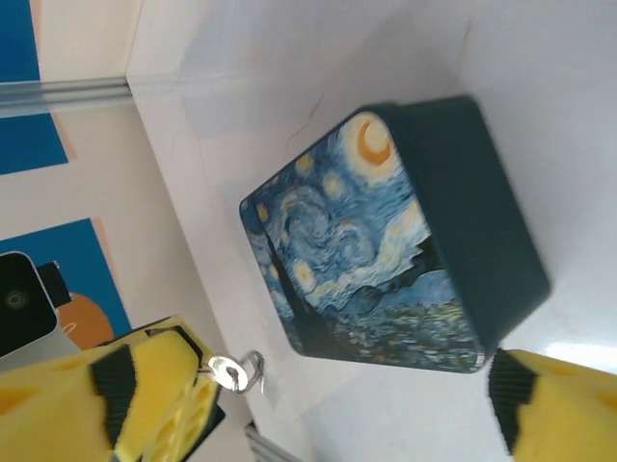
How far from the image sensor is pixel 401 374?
32.0cm

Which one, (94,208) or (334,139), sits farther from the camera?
(94,208)

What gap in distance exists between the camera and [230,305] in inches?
23.78

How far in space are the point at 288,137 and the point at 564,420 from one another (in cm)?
30.8

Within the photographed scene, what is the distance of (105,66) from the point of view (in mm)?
684

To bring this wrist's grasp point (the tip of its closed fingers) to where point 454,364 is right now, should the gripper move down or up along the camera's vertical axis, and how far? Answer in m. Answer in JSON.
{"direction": "down", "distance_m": 0.027}

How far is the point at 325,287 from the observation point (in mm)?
235

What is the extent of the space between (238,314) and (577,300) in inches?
18.72

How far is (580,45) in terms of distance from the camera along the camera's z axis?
0.160 m

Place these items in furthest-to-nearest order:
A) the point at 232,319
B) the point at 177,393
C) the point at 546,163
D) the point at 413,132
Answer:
the point at 232,319 → the point at 546,163 → the point at 413,132 → the point at 177,393

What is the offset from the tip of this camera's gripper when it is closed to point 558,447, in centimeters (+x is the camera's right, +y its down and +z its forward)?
(4.6, 0.7, -2.4)

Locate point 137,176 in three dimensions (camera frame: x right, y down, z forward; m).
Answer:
(-0.331, -0.104, 0.740)

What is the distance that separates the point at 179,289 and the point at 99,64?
1.432 ft

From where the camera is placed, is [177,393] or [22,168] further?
[22,168]

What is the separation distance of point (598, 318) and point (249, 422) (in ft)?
2.375

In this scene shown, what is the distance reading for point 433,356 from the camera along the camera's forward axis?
179mm

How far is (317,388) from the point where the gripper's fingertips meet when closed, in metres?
0.390

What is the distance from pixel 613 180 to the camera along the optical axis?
0.165m

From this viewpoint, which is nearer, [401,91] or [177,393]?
[177,393]

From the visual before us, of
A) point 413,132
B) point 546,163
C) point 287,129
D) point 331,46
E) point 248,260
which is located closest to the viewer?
point 413,132

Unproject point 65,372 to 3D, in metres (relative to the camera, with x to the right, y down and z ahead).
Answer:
(-0.048, 0.029, 0.075)

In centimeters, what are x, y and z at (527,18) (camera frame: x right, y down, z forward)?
(10.2, -9.7, 17.2)

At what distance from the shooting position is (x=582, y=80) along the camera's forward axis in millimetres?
163

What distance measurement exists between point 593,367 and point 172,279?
68.0 cm

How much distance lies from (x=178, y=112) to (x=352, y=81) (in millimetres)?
351

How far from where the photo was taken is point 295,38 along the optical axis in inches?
11.78

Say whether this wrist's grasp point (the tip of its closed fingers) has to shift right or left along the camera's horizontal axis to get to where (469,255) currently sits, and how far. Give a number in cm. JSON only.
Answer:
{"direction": "right", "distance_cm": 7.1}
